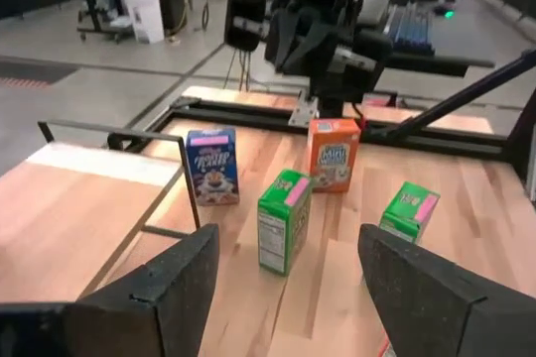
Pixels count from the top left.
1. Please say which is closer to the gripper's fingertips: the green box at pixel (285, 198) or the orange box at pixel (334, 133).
green box
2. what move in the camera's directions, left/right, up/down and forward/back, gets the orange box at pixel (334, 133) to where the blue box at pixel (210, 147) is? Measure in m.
0.183 to the left, then 0.023 down, then 0.016 back
